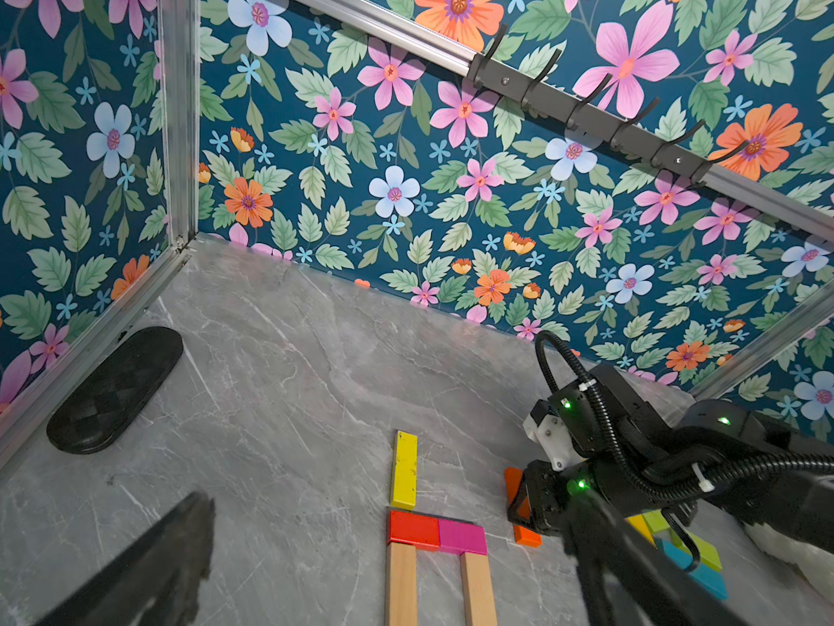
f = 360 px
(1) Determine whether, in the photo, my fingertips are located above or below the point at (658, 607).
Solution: above
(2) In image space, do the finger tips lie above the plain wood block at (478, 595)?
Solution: yes
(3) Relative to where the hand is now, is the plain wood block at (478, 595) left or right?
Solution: right
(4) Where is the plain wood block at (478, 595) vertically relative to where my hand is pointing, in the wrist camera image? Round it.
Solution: down: 35 cm
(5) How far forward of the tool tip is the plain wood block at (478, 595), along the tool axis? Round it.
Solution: 15 cm
